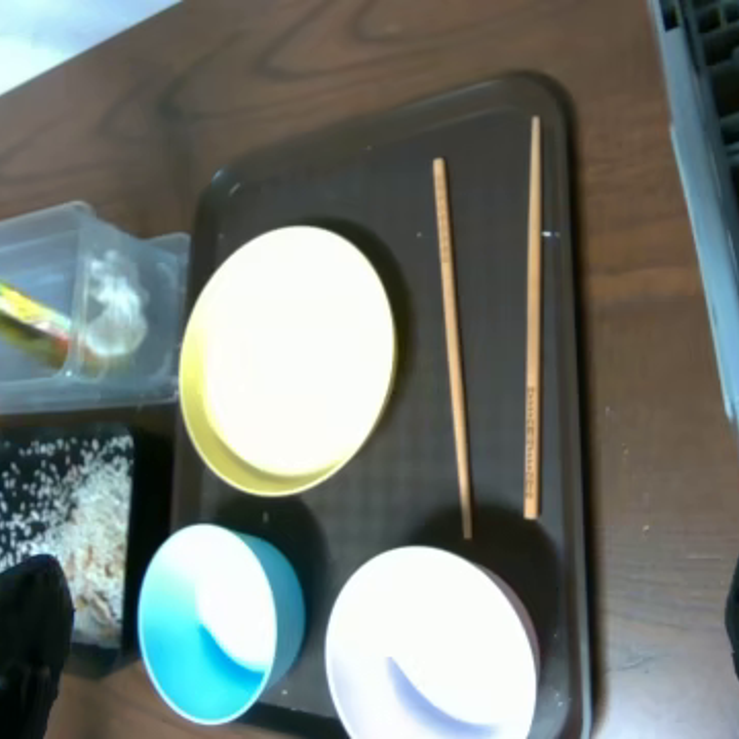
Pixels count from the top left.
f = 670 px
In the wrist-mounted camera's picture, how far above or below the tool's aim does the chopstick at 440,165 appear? 11 mm up
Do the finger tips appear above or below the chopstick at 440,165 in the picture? below
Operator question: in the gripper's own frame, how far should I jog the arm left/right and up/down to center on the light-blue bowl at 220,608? 115 mm to the left, then 269 mm down
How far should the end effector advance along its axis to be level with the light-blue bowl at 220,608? 273 mm
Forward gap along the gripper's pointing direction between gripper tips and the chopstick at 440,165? 375 mm
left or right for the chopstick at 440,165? right
